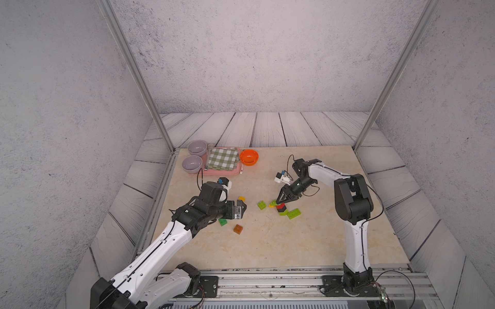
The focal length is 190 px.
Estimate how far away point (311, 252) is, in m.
0.83
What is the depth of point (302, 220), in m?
0.93
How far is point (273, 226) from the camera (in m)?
0.91
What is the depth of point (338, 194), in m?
0.59
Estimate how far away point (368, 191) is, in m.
0.59
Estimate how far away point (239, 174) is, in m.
1.10
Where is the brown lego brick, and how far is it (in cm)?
(237, 229), 88.3 cm
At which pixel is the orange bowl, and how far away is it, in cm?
(249, 157), 113.9 cm
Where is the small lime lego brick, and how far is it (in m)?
(262, 205), 0.960 m
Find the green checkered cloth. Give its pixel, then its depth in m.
(226, 159), 1.166 m
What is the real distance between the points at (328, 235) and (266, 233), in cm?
27.9
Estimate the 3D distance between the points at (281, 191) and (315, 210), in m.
0.22
